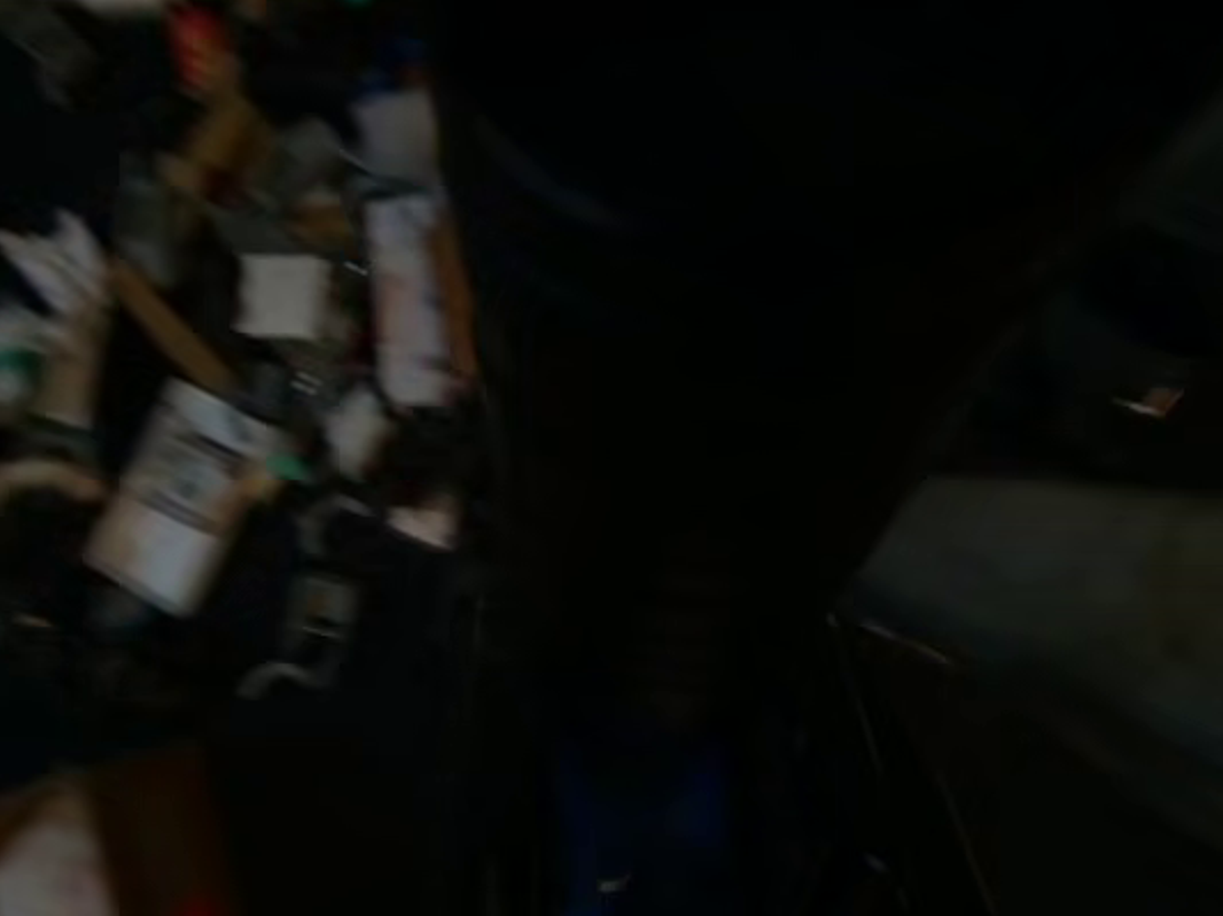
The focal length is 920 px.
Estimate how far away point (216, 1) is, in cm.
77.8
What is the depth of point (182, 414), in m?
0.717
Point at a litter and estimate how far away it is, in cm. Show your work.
Location: (193, 467)
Endpoints: (135, 591), (229, 404)
Size in pixels = sqrt((229 - 135)**2 + (591 - 404)**2) = 209 px
True size ~ 16.0 cm
Distance = focal length * true size / size in pixels = 920 * 16.0 / 209 = 70.4 cm
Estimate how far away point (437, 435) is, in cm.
70.9
